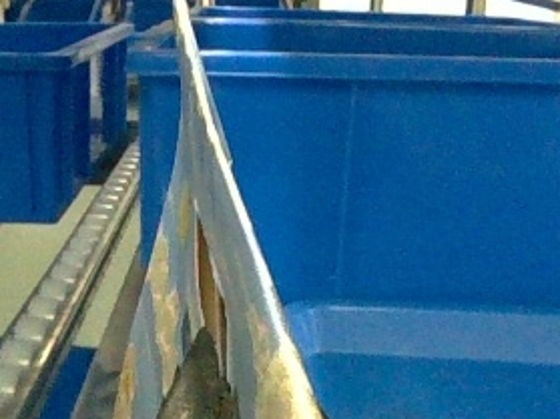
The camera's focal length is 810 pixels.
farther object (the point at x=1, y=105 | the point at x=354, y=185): the point at x=1, y=105
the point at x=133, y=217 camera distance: 36.2 inches
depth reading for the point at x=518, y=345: 20.8 inches
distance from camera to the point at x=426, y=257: 20.8 inches
